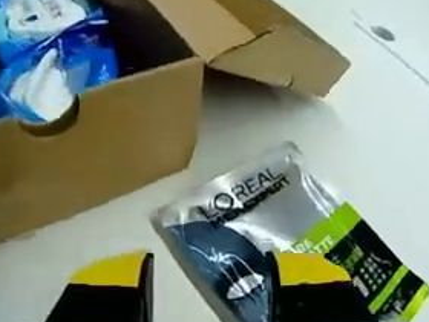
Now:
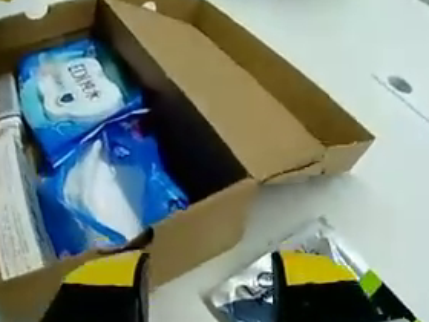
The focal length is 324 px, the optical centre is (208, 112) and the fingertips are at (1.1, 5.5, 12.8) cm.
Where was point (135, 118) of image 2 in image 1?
[95, 32]
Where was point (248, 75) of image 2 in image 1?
[226, 11]
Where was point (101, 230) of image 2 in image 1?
[38, 121]
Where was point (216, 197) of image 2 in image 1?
[157, 71]
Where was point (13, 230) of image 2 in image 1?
out of view
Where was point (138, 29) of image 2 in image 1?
out of view
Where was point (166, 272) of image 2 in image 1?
[110, 187]
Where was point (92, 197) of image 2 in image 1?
[39, 98]
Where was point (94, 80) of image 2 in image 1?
[60, 4]
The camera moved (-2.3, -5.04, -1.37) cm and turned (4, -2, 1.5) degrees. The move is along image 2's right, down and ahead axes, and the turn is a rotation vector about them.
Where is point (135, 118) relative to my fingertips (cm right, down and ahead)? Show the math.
Same point in image 1: (95, 32)
Lens distortion: too large to triangulate
Depth by eye: about 25.8 cm
Right of the camera = (x - centre x) * depth / focal length = (135 - 208) * 25.8 / 324 = -5.8 cm
Down from the camera = (y - centre y) * depth / focal length = (118 - 112) * 25.8 / 324 = 0.5 cm
Offset = (right, down, depth) - fingertips = (-5.8, 0.5, 25.8) - (1.1, 5.5, 12.8) = (-6.9, -5.0, 13.0) cm
Between the fingers? no
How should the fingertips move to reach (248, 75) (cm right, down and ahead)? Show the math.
Same point in image 1: (226, 11)
Lens distortion: too large to triangulate
Depth by eye: about 36.3 cm
Right of the camera = (x - centre x) * depth / focal length = (248 - 208) * 36.3 / 324 = 4.5 cm
Down from the camera = (y - centre y) * depth / focal length = (75 - 112) * 36.3 / 324 = -4.1 cm
Offset = (right, down, depth) - fingertips = (4.5, -4.1, 36.3) - (1.1, 5.5, 12.8) = (3.4, -9.6, 23.5) cm
Between the fingers? no
